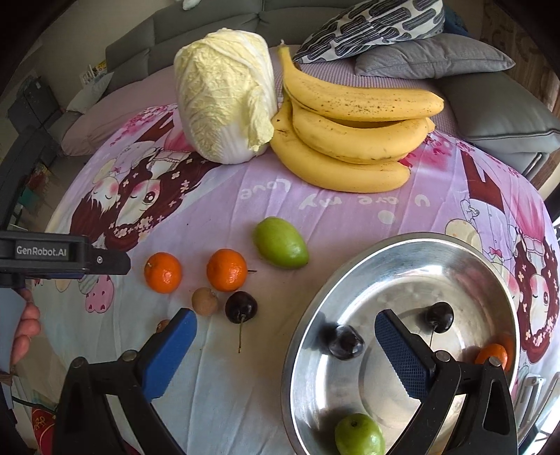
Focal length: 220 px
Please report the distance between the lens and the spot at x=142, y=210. It's roughly 24.9 centimetres from the lens.
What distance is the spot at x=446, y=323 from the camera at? Around 13.5 centimetres.
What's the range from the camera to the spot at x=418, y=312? The camera is 16.2 centimetres from the spot at x=418, y=312.
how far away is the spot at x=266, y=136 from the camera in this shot The spot at x=266, y=136 sits about 17.2 centimetres away.
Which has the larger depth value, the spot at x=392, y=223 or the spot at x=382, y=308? The spot at x=392, y=223 is farther.
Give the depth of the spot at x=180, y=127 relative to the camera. Somewhere near 32.9 centimetres.
